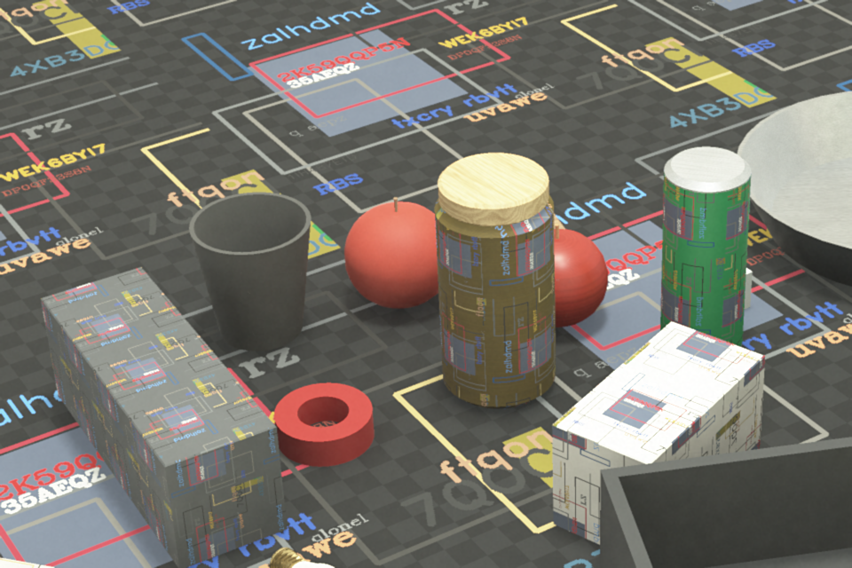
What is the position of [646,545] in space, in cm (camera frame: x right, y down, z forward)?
(12.1, 14.3, 106.5)

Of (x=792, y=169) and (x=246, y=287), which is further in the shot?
(x=792, y=169)

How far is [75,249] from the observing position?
55.32 inches

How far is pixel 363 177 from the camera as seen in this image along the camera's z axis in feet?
4.843

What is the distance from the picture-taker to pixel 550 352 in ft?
3.981

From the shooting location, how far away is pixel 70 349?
1180 mm

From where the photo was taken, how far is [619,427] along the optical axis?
1.078 meters

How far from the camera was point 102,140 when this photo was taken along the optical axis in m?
1.545

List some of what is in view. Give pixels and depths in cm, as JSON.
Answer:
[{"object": "box", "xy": [655, 417], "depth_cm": 108.4}, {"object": "jar", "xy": [496, 280], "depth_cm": 116.1}]

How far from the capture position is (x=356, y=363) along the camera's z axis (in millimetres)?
1268

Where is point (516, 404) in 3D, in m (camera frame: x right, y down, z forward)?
(0.057, 0.075, 1.212)

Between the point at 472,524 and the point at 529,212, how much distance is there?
0.609 feet

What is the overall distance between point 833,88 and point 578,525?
0.593m

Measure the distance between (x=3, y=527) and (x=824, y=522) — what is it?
0.472 m

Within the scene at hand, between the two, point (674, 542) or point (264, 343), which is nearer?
point (674, 542)

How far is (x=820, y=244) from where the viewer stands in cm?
129.1

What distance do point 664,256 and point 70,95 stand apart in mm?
607

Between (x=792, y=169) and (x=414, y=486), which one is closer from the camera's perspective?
(x=414, y=486)
